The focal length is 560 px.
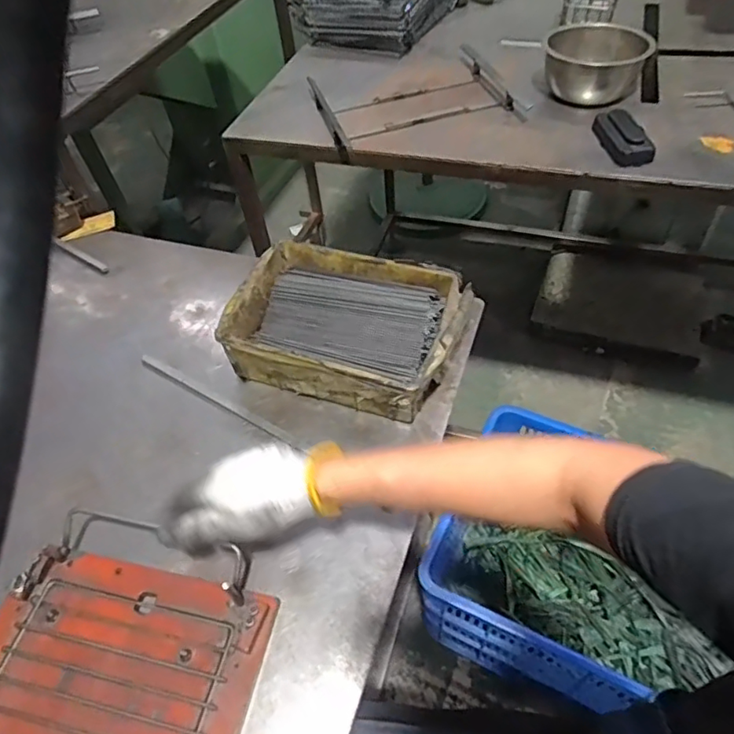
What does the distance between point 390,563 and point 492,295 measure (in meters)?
1.352

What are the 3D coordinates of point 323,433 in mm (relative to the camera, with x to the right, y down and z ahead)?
(-48, 73, 608)

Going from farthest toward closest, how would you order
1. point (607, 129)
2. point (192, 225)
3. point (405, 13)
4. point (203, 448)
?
1. point (192, 225)
2. point (405, 13)
3. point (607, 129)
4. point (203, 448)

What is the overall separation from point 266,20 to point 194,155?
1.855ft

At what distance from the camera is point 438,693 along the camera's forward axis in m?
1.061

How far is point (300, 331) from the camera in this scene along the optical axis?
2.164 feet

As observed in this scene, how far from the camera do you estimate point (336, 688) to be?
1.523ft

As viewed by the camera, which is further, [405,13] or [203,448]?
[405,13]

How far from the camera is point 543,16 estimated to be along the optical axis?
3.418 feet

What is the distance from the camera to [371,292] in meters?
0.670

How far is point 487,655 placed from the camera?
1026 millimetres

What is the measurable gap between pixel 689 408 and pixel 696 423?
0.055m

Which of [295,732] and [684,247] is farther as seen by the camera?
[684,247]

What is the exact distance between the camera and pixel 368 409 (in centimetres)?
61.0

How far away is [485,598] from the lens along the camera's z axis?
3.662ft

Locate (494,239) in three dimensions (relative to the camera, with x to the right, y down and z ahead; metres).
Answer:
(0.407, -0.407, 1.774)

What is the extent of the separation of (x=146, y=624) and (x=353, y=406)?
28.7cm

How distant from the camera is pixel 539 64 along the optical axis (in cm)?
83.4

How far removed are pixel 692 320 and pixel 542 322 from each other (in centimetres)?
41.3

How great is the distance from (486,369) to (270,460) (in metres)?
1.105

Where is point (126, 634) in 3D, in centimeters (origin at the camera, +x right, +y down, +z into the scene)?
(-20.7, 23.1, 47.7)

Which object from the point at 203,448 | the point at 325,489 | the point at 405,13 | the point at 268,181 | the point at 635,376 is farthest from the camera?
the point at 268,181

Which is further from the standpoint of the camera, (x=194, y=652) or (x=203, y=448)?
(x=203, y=448)
